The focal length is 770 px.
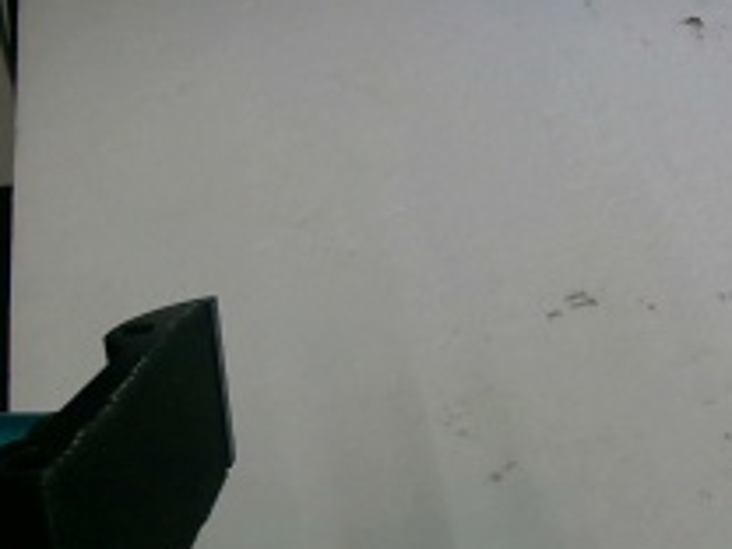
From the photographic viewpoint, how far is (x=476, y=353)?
0.217m

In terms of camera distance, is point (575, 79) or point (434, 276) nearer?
point (434, 276)

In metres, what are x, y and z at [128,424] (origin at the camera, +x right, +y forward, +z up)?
(-0.023, 0.079, -0.015)

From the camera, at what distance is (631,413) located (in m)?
0.201

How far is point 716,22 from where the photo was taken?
29.3 centimetres

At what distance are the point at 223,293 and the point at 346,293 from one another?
3.7 cm

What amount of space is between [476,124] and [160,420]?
0.207 meters

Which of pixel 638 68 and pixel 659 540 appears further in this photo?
pixel 638 68

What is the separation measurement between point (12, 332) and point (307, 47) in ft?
0.485

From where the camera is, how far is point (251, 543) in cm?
19.3

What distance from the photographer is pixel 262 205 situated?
0.844 feet

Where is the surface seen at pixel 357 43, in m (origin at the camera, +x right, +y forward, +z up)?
(-0.002, 0.301, 0.089)

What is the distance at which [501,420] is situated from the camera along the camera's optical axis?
0.204 metres

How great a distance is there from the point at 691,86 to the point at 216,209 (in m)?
0.177

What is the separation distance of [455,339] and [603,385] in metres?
0.044

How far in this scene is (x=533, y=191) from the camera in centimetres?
25.0

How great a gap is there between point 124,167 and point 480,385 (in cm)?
14.6

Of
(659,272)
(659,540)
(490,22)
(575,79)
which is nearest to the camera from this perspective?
(659,540)

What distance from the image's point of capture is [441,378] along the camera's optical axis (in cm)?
21.4

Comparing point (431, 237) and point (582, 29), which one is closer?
point (431, 237)

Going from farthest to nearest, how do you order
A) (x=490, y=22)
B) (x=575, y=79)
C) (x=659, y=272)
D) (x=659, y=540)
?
(x=490, y=22) → (x=575, y=79) → (x=659, y=272) → (x=659, y=540)

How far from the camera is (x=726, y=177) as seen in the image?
0.806 ft

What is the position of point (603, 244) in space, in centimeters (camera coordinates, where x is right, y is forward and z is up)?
(7.5, 23.5, 0.9)
